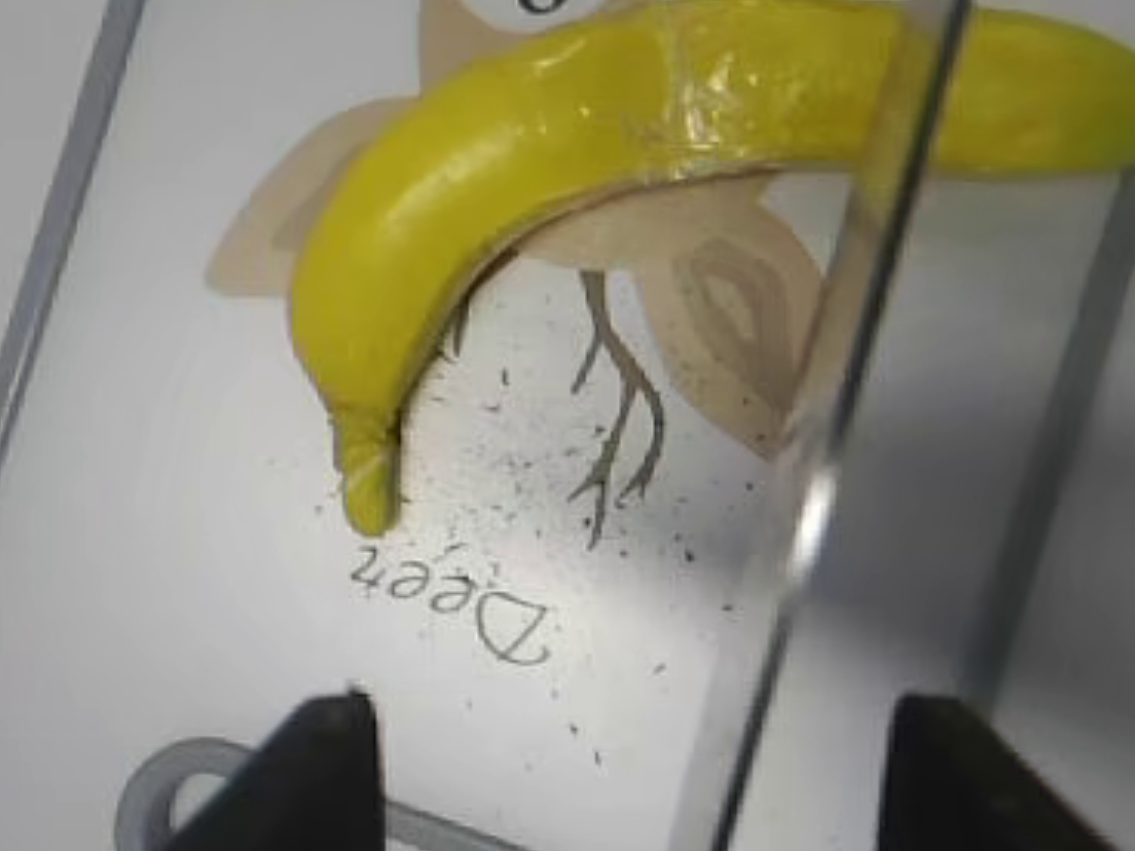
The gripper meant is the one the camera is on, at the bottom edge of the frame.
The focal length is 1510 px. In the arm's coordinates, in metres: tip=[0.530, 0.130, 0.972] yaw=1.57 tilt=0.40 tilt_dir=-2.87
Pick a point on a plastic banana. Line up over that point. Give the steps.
Plastic banana: pixel (723, 84)
Where the gripper would land: (723, 590)
Gap right in the picture ≈ 0.000 m
Gap up in the picture ≈ 0.099 m
Picture right, in the arm's axes = (cos(yaw), sin(yaw)) = (cos(1.57), sin(1.57)) = (0.001, 1.000)
Picture up, in the arm's axes = (-sin(yaw), cos(yaw)) = (-1.000, 0.001)
Move = gap right × picture right + gap up × picture up = 0.000 × (0.001, 1.000) + 0.099 × (-1.000, 0.001) = (-0.099, 0.000) m
New position = tip + move = (0.530, 0.130) + (-0.099, 0.000) = (0.431, 0.130) m
Distance to move = √((-0.099)² + 0.000²) = 0.099 m
Lined up before the move (within 0.02 m)? 0.099 ≥ 0.02, so no
